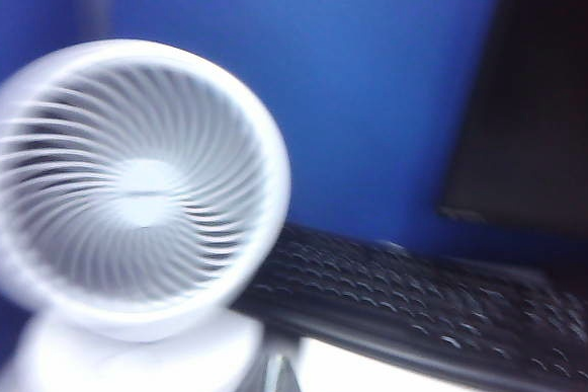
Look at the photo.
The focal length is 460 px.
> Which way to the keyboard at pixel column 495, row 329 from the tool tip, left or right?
right
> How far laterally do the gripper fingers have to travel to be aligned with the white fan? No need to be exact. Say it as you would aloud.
left one hundred thirteen millimetres
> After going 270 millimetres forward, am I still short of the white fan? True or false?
false
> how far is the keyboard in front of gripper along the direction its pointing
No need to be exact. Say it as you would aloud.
two hundred forty-four millimetres
